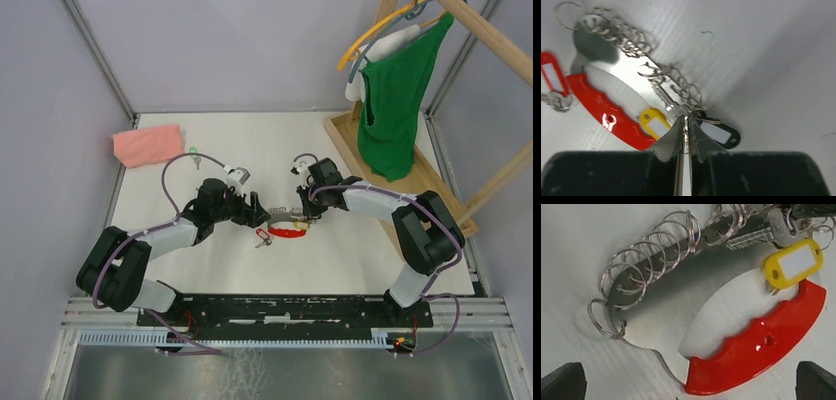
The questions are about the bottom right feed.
Question: What's the distance to the yellow tag at <793, 264> from the camera position? Tell me briefly.
Answer: Relative to the camera, the yellow tag at <793, 264> sits at a depth of 255 mm.

Question: I'm wondering whether the yellow tag at <793, 264> is less wide than 33 mm. Reply YES or NO.
Answer: YES

